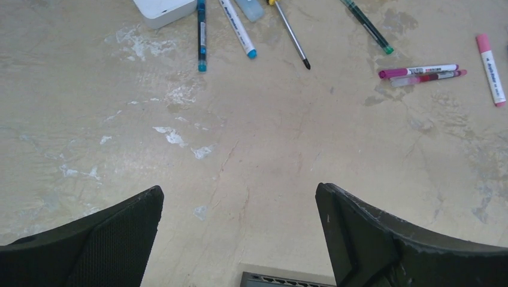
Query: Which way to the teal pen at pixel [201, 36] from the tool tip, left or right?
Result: Compared with the jaws, the teal pen at pixel [201, 36] is off to the left.
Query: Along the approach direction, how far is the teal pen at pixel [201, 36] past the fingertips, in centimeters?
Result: Depth-wise, along the approach, the teal pen at pixel [201, 36] lies in front of the fingers by 22.5 centimeters.
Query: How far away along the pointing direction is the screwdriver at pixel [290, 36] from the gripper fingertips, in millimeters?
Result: The approach depth from the fingertips to the screwdriver at pixel [290, 36] is about 258 millimeters.
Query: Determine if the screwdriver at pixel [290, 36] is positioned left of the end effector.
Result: No.
